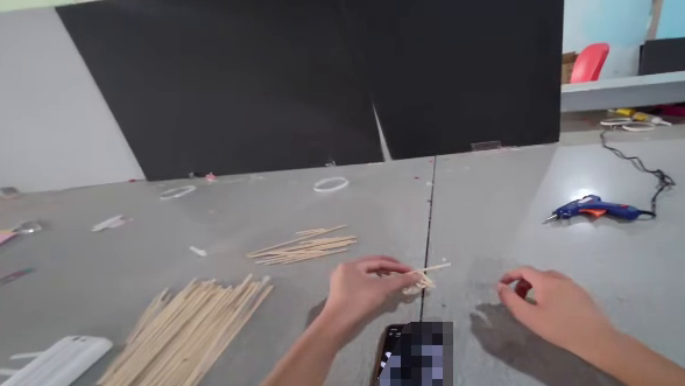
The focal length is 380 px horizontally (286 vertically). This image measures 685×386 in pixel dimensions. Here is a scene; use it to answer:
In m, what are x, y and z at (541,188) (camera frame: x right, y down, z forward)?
(0.400, -0.013, 0.702)

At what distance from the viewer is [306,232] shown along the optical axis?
0.77 m

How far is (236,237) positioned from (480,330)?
55.5cm

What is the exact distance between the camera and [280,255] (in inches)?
28.22

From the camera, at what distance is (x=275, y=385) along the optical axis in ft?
1.15

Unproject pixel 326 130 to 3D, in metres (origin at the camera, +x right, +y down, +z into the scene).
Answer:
(-0.031, -0.214, 1.041)

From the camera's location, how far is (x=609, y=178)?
0.68 metres

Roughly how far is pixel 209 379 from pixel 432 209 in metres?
0.48

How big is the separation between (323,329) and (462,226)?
0.36 meters

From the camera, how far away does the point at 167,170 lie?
4.258ft

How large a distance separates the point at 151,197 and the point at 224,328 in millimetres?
754

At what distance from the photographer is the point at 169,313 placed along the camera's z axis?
607 millimetres

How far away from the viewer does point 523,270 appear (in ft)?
1.31

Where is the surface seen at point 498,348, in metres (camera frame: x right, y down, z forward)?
(0.174, 0.233, 0.388)

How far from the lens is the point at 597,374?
0.32m

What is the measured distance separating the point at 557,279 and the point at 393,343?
0.714 feet

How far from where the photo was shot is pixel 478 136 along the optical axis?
0.95 meters
